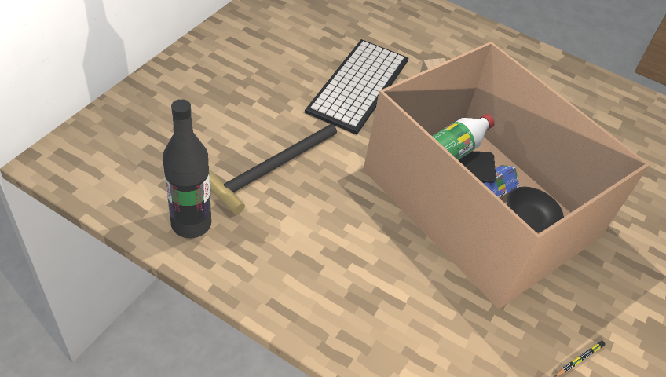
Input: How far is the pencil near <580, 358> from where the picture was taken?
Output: 3.9 feet
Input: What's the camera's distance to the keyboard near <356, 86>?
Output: 5.2 feet
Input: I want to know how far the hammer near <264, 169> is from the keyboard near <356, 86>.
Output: 1.1 feet
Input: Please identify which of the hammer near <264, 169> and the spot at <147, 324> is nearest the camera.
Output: the hammer near <264, 169>
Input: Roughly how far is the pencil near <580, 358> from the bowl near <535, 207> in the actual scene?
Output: 0.9 feet
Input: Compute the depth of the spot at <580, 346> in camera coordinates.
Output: 4.0 feet
